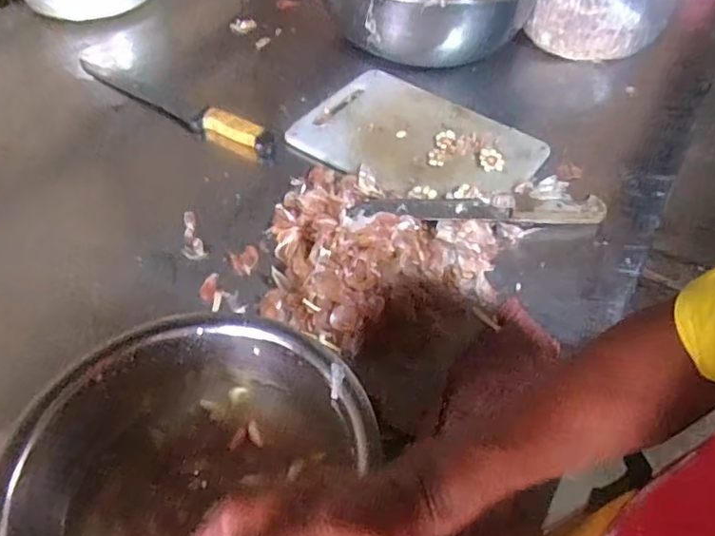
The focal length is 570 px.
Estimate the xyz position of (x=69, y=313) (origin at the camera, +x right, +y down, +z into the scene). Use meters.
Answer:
(-0.336, 0.054, 0.677)

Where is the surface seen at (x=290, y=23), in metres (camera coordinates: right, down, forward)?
(-0.124, -0.460, 1.082)

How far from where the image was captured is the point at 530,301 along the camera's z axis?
0.668 metres

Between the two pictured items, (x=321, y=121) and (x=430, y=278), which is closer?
(x=430, y=278)

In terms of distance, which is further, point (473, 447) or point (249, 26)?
point (249, 26)

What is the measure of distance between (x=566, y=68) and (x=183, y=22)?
2.998 feet

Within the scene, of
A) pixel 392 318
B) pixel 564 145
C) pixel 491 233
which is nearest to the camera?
pixel 392 318

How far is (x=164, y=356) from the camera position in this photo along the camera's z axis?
52.7 centimetres

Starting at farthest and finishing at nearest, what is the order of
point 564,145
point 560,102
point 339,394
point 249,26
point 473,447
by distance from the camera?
point 249,26, point 560,102, point 564,145, point 339,394, point 473,447

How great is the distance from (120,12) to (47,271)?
0.597 metres

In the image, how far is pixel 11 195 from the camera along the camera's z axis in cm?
77.1

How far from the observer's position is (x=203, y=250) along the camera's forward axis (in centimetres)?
71.8

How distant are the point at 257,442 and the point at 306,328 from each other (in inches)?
5.78

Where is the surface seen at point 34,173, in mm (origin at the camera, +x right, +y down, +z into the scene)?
(-447, -131, 810)

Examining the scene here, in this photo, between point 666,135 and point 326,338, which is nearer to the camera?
point 326,338

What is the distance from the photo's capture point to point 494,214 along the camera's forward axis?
74.3cm

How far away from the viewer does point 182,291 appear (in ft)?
2.228

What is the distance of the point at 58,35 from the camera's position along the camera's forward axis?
1.047 m

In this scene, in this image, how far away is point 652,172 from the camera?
84.6 centimetres

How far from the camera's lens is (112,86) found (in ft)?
3.075

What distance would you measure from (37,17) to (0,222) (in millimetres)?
530

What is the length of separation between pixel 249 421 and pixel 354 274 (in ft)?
0.652

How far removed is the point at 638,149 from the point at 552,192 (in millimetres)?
200
